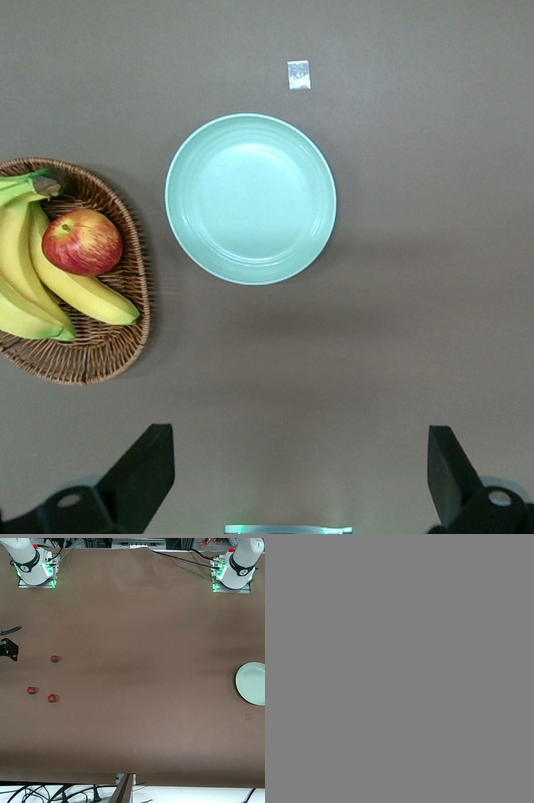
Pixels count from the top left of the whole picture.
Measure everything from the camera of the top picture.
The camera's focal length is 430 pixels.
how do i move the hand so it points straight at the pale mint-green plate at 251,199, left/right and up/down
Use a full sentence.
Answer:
In the plane at right angles to the fingers, the tool must move to align with the pale mint-green plate at 251,199 by 85 millimetres to the left and 117 millimetres up.
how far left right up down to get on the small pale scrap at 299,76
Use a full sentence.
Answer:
The planar move that aligns the end effector with the small pale scrap at 299,76 is 24 millimetres to the left and 255 millimetres up.
